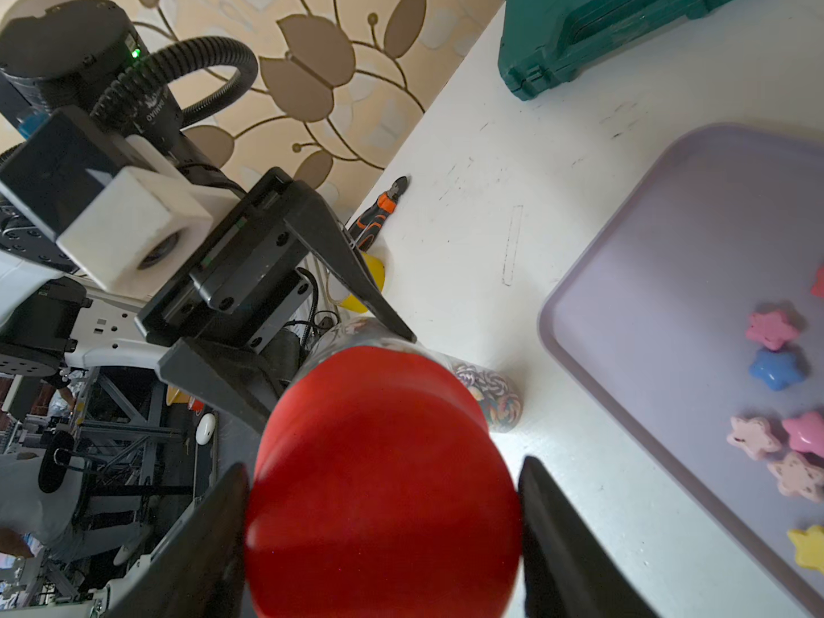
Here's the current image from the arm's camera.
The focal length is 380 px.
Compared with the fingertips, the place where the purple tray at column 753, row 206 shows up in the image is higher.
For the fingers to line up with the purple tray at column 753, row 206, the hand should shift 27cm to the right.
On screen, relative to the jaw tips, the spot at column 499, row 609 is lower.
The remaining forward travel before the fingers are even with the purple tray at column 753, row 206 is 20cm.
